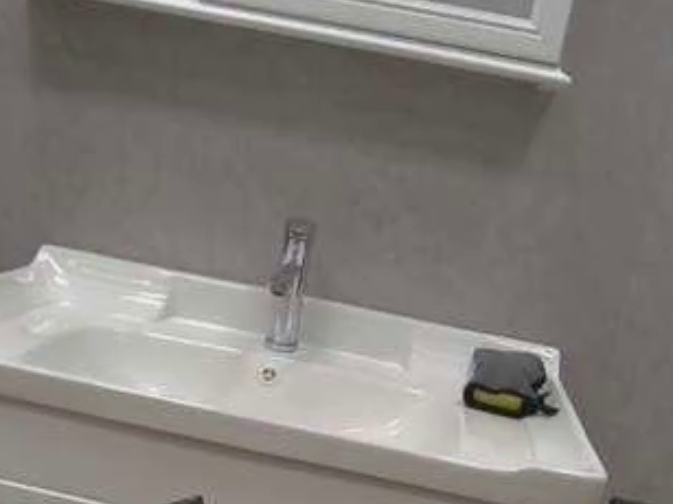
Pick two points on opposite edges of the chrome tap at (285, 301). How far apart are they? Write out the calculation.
True size: about 19.3 cm
Endpoints: (279, 351), (297, 219)
Apparent size = sqrt((297 - 279)^2 + (351 - 219)^2) = 133 px
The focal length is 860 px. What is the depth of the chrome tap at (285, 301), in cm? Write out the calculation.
Depth = focal length * true size / apparent size = 860 * 19.3 / 133 = 124.8 cm
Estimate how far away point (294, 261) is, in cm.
119.1
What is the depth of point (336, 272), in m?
1.279
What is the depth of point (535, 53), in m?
1.091
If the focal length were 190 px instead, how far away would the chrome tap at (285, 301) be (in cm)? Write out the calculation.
Depth = focal length * true size / apparent size = 190 * 19.3 / 133 = 27.6 cm
